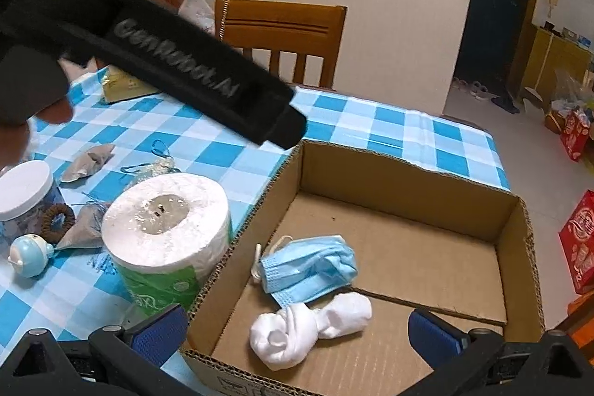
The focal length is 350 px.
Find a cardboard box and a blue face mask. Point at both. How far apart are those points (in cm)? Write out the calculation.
Cardboard box: at (515, 264), depth ≈ 28.8 cm
Blue face mask: at (309, 266), depth ≈ 27.9 cm
Offset across the image ≈ 20.2 cm
Depth offset = 28.8 − 27.9 = 0.9 cm
Total distance = √(offset across the image² + depth offset²) = √(20.2² + 0.9²) = 20.2 cm
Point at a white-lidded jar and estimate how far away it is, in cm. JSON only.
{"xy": [24, 197], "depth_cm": 28.5}
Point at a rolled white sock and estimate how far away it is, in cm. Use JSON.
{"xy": [306, 326], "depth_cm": 24.1}
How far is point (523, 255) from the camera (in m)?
0.27
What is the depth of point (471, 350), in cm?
8.3
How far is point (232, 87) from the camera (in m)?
0.10
